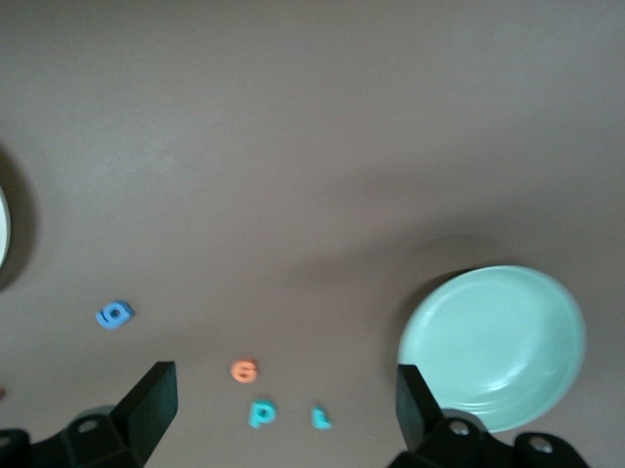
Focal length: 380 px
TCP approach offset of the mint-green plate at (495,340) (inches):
10
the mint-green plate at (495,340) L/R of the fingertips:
right
